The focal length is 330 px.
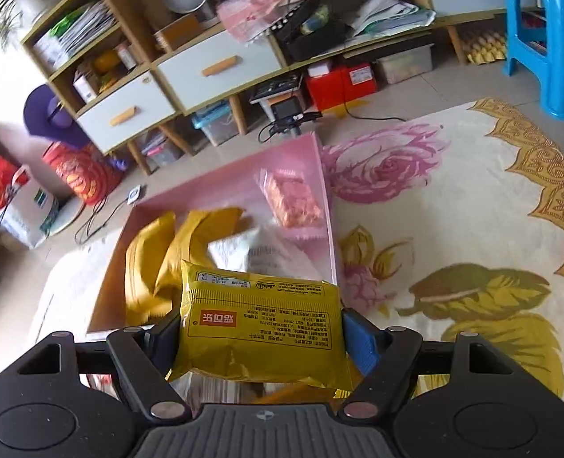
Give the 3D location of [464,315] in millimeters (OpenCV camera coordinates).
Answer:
(131, 61, 205)

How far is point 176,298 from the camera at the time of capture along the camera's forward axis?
295 millimetres

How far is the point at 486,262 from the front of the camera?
0.22 meters

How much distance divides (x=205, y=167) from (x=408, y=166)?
0.95 m

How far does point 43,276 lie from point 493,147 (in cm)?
164.5

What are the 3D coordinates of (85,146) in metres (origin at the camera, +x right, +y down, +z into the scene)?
(-0.837, -0.358, 1.200)

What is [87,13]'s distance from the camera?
76.8cm

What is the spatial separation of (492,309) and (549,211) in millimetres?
113

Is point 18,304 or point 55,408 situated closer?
point 55,408

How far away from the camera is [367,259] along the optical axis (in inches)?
10.64

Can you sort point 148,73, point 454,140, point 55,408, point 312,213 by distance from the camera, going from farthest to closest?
point 148,73
point 454,140
point 312,213
point 55,408

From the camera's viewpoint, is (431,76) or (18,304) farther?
(18,304)

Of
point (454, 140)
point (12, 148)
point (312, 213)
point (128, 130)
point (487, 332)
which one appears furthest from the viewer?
point (12, 148)

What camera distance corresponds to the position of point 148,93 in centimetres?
100.9

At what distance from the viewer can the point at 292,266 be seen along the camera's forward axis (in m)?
0.26

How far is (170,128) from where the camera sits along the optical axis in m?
1.16

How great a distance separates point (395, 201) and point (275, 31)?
85.0 cm

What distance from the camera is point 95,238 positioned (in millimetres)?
1185

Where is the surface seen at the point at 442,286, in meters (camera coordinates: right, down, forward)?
(0.122, 0.043, 0.226)

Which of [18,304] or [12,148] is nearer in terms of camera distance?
[18,304]

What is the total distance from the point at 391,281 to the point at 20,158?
2.00m

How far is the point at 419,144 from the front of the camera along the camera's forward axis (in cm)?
33.6

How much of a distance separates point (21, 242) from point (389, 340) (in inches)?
82.90
